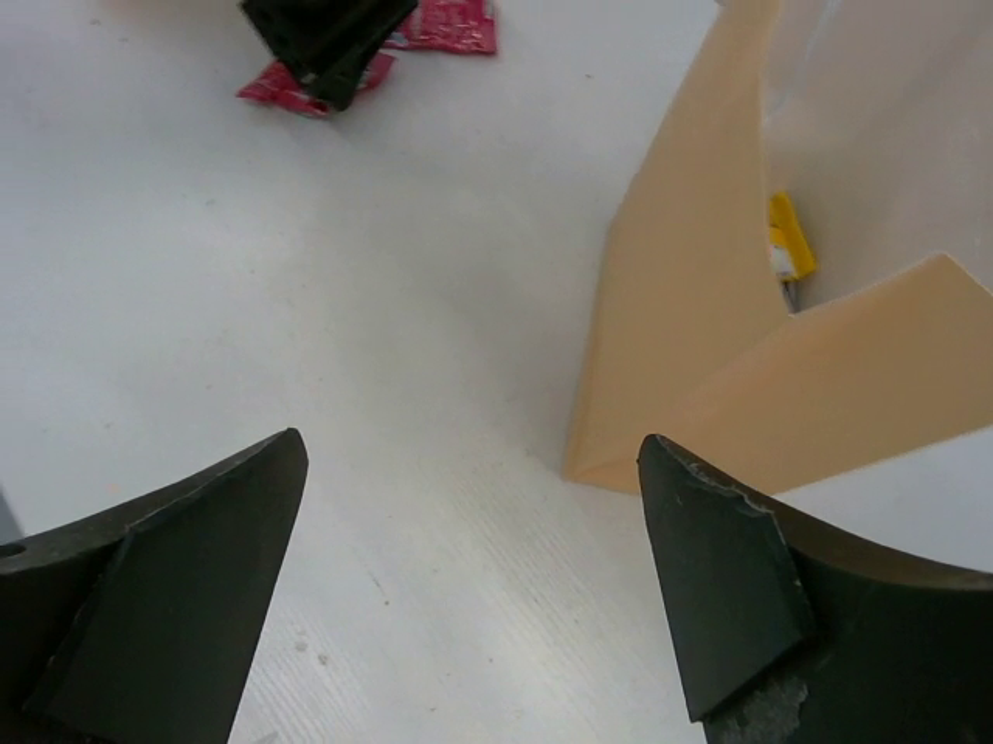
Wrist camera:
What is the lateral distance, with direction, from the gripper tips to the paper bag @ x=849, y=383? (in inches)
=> About 5.3 inches right.
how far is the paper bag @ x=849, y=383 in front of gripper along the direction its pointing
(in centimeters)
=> About 5.7 centimeters along the axis.
